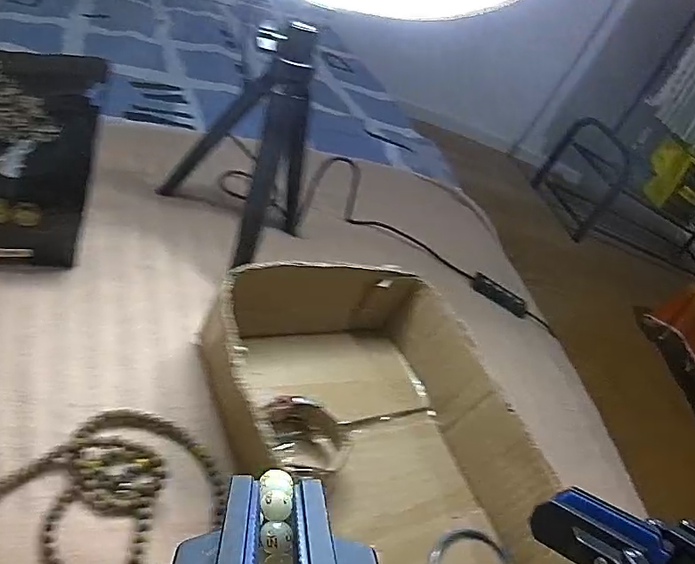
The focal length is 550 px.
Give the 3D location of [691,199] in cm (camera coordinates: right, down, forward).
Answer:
(151.5, -40.4, 204.6)

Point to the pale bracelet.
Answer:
[276,551]

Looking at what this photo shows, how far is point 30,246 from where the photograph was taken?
12.45 inches

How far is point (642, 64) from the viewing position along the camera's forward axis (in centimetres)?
204.3

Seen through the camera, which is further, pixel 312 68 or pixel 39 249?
pixel 312 68

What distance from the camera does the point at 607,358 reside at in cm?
137.5

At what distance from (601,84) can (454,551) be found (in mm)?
2304

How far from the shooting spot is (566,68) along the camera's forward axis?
1.99 m

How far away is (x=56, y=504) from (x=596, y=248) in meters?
2.05

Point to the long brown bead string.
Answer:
(82, 504)

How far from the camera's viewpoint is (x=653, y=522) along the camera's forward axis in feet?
0.65

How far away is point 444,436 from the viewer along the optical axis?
1.253ft

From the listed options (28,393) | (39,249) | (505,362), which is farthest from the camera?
(505,362)

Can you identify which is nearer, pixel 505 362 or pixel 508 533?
pixel 508 533

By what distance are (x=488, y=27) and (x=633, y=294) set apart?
1.07 metres

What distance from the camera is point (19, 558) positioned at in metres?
0.20

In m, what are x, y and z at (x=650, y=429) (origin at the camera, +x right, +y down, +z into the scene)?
(0.805, 0.349, 1.239)

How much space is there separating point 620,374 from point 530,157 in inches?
47.83

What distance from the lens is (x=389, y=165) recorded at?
0.70 meters
